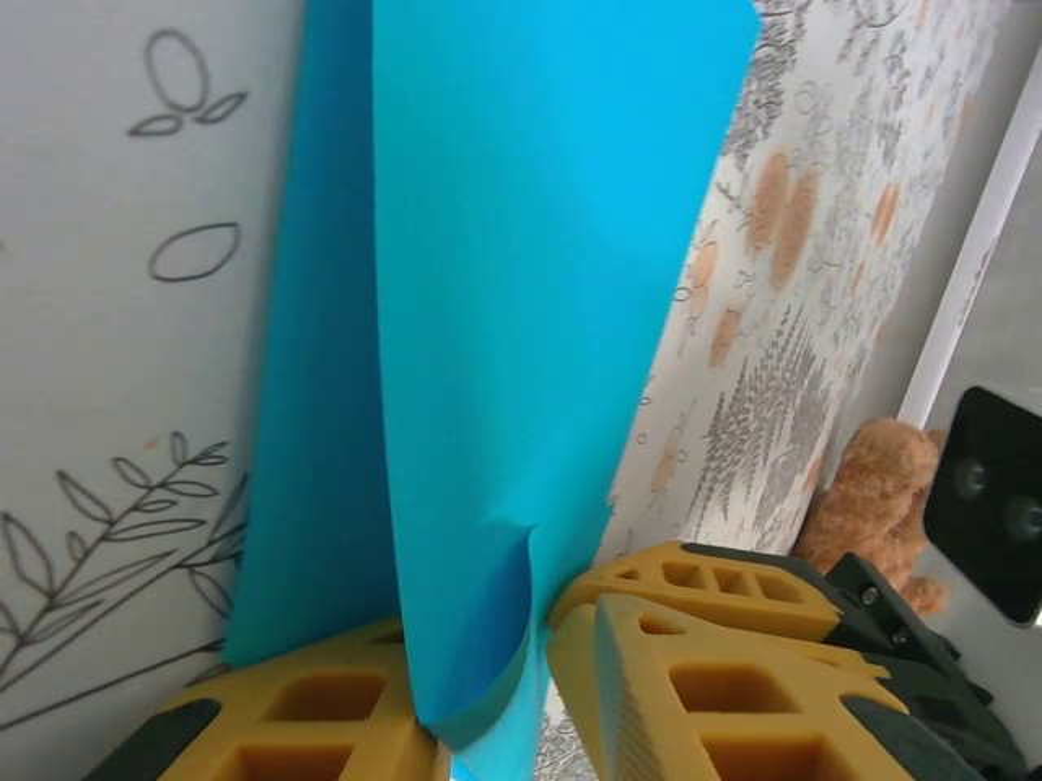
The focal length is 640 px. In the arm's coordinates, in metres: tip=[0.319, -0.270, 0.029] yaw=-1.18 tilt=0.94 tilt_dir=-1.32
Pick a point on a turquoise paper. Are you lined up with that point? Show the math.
Turquoise paper: at (551, 130)
Spot straight below the gripper: (476, 599)
Gap right in the picture ≈ 0.025 m
Gap up in the picture ≈ 0.064 m
Picture right, in the arm's axes = (cos(yaw), sin(yaw)) = (cos(-1.18), sin(-1.18)) = (0.381, -0.925)
Picture up, in the arm's axes = (-sin(yaw), cos(yaw)) = (0.925, 0.381)
Move = gap right · picture right + gap up · picture up = 0.025 · (0.381, -0.925) + 0.064 · (0.925, 0.381) = (0.069, 0.001) m
Target = tip + move = (0.319, -0.270) + (0.069, 0.001) = (0.388, -0.269) m
Length of the move = √(0.069² + 0.001²) = 0.069 m
Lined up (within 0.02 m)? 0.069 ≥ 0.02, so no
